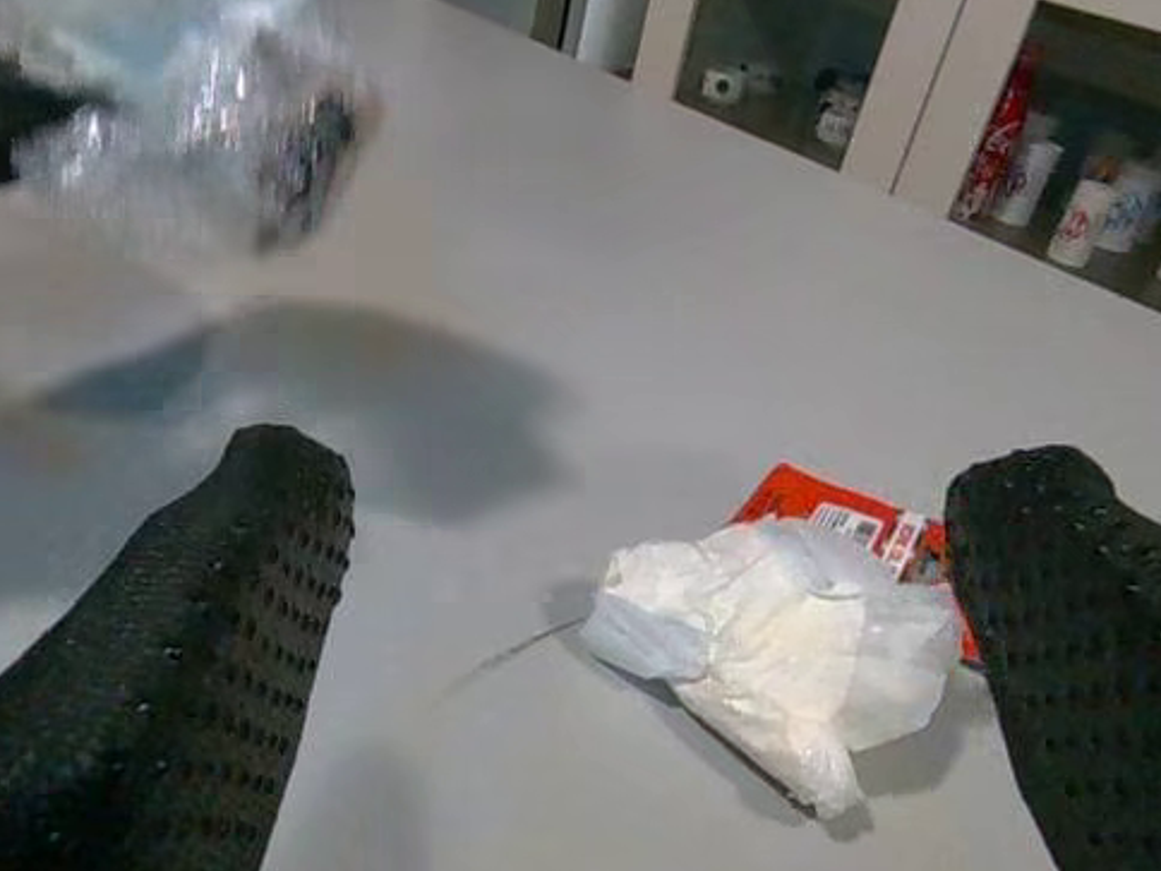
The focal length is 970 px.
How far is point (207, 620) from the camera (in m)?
0.07
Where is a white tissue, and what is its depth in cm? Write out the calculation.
Location: (785, 637)
Endpoints: (659, 542), (918, 729)
Size in the image = sqrt((918 - 659)**2 + (729 - 542)**2) = 319 px
True size ~ 6.5 cm
Distance from the camera = focal length * true size / size in the image = 970 * 6.5 / 319 = 19.8 cm
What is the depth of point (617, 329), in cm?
35.1
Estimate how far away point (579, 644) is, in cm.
21.9
